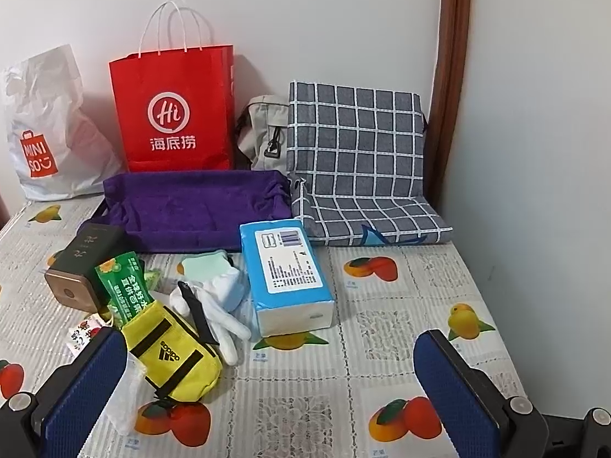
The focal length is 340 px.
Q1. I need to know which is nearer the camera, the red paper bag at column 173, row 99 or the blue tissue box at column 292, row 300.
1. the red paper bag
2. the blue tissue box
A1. 2

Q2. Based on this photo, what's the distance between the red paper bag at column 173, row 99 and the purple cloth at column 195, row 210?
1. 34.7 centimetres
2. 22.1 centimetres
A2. 2

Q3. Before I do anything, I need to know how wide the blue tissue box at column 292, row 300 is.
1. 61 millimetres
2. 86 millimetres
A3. 2

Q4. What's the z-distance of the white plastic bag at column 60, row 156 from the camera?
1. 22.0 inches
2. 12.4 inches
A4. 1

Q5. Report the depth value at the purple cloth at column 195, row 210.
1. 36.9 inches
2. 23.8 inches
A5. 2

